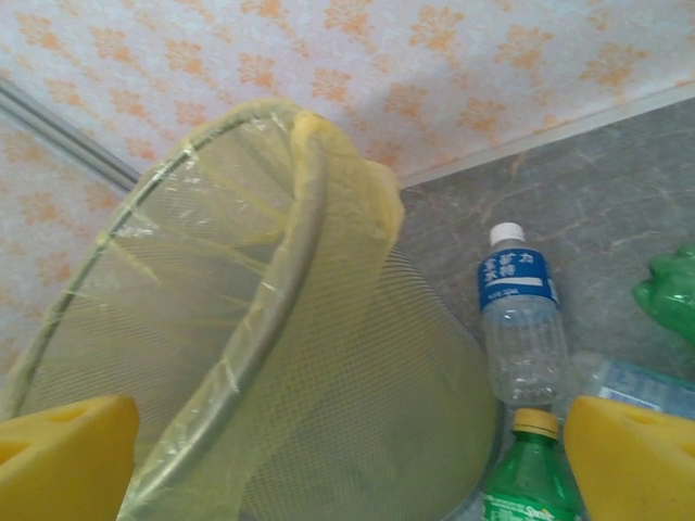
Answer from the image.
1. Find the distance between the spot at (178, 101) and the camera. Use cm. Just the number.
59.2
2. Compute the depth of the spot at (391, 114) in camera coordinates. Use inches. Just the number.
21.5
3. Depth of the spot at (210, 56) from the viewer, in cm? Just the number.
52.3
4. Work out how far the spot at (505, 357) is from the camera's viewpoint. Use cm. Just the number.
33.1
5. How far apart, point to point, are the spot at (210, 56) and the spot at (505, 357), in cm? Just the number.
48.1
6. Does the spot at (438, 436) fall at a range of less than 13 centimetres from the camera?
No.
